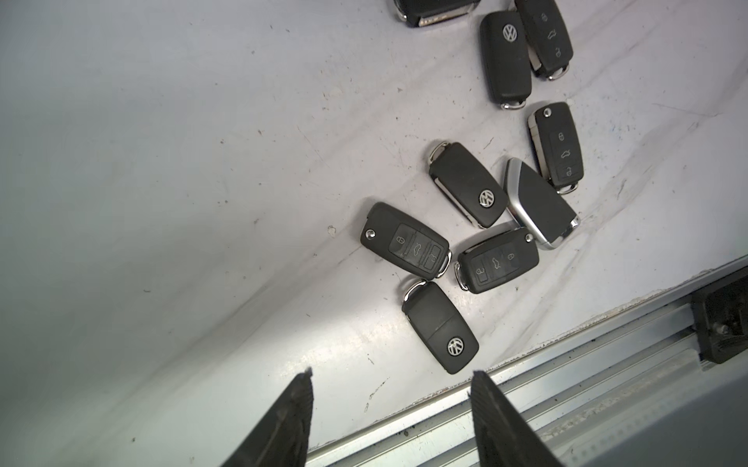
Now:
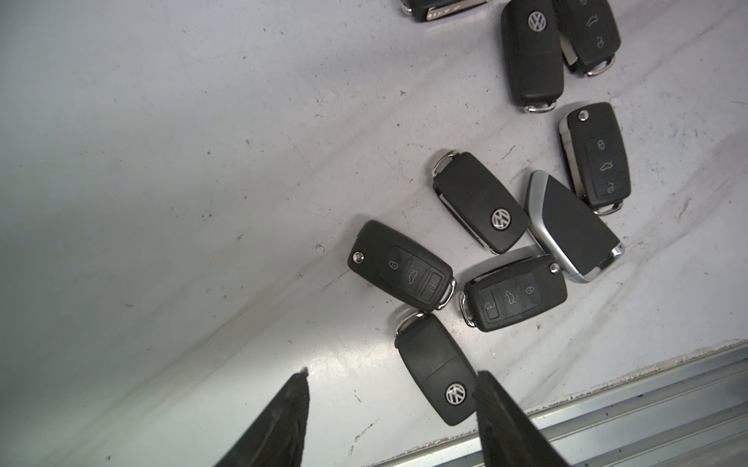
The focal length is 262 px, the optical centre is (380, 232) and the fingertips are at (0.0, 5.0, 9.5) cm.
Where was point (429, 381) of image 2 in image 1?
[433, 338]
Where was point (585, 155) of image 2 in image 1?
[549, 145]
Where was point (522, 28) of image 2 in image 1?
[498, 38]
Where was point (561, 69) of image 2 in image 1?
[529, 74]
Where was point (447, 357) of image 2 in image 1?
[447, 317]
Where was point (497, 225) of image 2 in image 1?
[483, 203]
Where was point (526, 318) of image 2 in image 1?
[508, 280]
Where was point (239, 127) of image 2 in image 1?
[250, 117]
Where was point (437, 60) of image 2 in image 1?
[428, 62]
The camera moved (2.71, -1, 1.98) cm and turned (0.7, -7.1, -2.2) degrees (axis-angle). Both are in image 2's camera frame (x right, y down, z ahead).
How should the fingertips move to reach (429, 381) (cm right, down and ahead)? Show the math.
Match in image 1: (433, 338)
Lens distortion: small
With the camera's turn undone = (433, 338) rotated by (-0.7, 7.1, 2.2) degrees = (464, 348)
Parallax in x = 464 - 429 = 35 px
Pixels from centre = 464 - 380 = 84 px
Depth = (focal length * move right - pixels from centre * move ahead) / parallax = (262 * 2.71 - 84 * 1.98) / 35 = (710.02 - 166.32) / 35 = 543.7 / 35 = 15.5 cm
Right of the camera: about 2.9 cm
Down from the camera: about 8.3 cm
Offset = (right, down, depth) - fingertips = (2.9, 8.3, 15.5) - (0.0, 5.0, 9.5) = (2.9, 3.3, 6.0) cm
Between the fingers? no
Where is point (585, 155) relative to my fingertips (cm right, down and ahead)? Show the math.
Match in image 1: (549, 145)
Lens distortion: small
With the camera's turn undone = (549, 145) rotated by (-0.7, 7.1, 2.2) degrees = (602, 148)
Parallax in x = 602 - 585 = 17 px
Pixels from centre = 602 - 380 = 222 px
Depth = (focal length * move right - pixels from centre * move ahead) / parallax = (262 * 2.71 - 222 * 1.98) / 17 = (710.02 - 439.56) / 17 = 270.46 / 17 = 15.9 cm
Right of the camera: about 12.4 cm
Down from the camera: about -4.4 cm
Offset = (right, down, depth) - fingertips = (12.4, -4.4, 15.9) - (0.0, 5.0, 9.5) = (12.4, -9.4, 6.4) cm
Between the fingers? no
